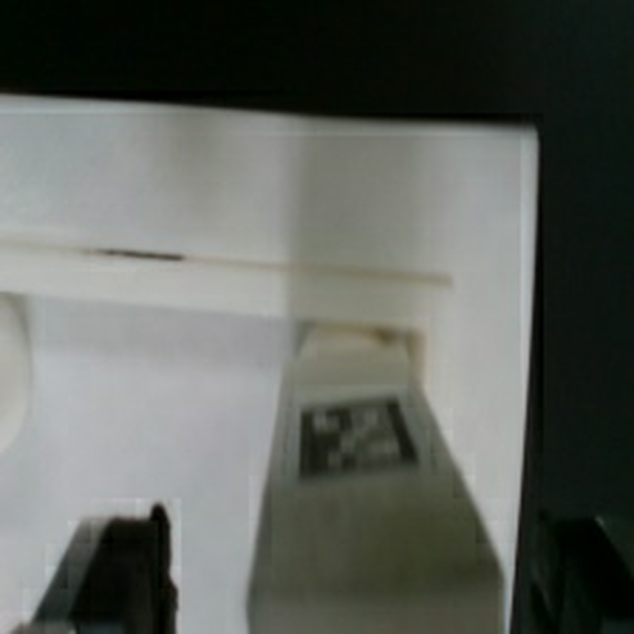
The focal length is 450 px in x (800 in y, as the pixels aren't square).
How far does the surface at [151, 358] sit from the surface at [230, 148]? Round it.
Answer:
2 in
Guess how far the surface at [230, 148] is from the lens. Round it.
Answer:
4 in
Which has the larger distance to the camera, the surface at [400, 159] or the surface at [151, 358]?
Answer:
the surface at [151, 358]
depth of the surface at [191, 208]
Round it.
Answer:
4 in
